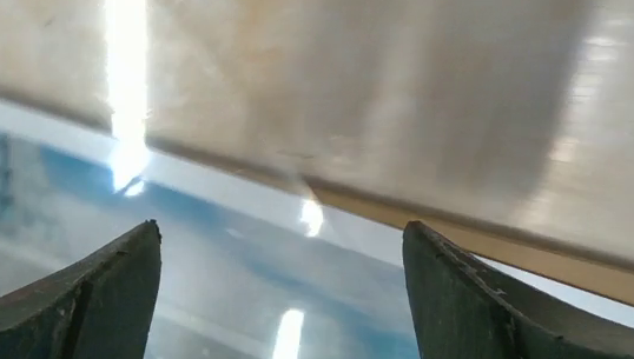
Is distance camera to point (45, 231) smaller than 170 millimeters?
No.
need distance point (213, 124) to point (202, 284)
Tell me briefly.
~73 millimeters
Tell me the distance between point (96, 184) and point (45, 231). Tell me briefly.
I get 46 millimeters.
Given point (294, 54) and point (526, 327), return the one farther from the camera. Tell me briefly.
Point (294, 54) is further.
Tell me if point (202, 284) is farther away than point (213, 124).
Yes.
